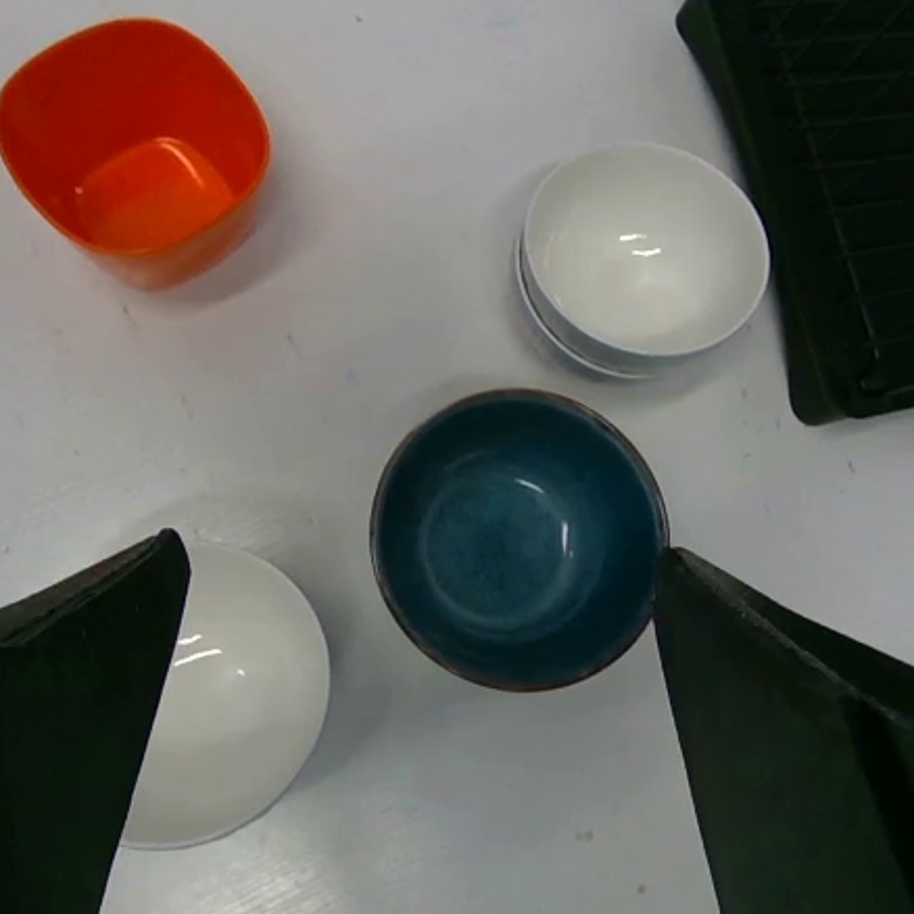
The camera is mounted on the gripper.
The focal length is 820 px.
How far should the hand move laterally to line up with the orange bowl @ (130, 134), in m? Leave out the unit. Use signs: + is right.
-0.170
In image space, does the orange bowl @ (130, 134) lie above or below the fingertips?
Above
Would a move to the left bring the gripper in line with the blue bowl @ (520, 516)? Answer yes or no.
No
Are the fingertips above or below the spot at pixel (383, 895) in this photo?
Above
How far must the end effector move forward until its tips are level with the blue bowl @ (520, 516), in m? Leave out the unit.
0.174
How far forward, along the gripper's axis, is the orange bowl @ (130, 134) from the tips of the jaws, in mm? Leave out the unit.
329
